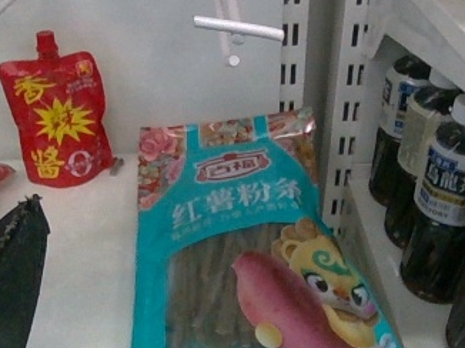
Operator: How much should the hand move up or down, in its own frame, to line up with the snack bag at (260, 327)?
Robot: down 28.4 cm
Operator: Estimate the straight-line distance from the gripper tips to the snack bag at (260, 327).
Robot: 34.3 cm
